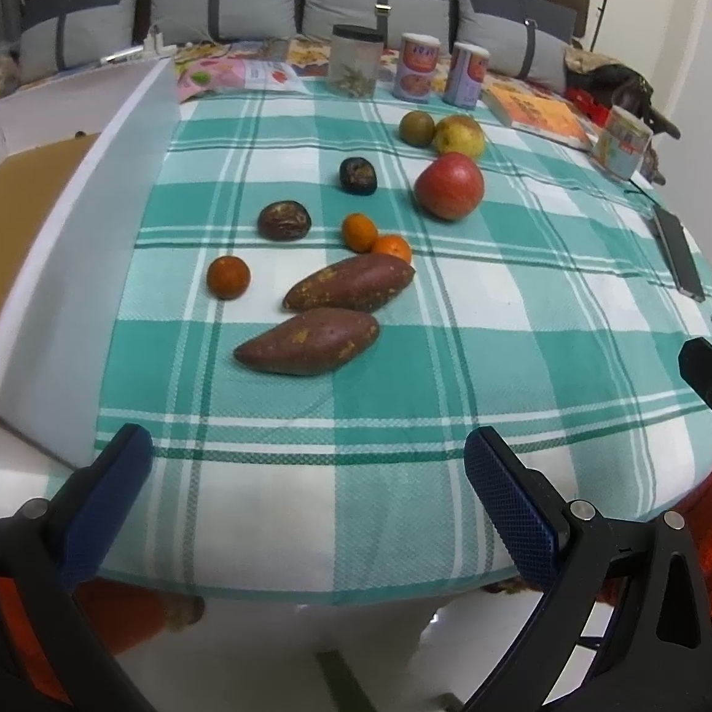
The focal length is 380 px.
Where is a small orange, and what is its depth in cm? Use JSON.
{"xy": [360, 233], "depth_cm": 29.5}
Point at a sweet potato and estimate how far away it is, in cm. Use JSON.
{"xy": [316, 341], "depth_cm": 22.0}
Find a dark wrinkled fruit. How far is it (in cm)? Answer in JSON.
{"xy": [281, 219], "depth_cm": 30.5}
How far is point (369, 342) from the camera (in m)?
0.230
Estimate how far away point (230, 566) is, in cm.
17.0
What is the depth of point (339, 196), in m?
0.359
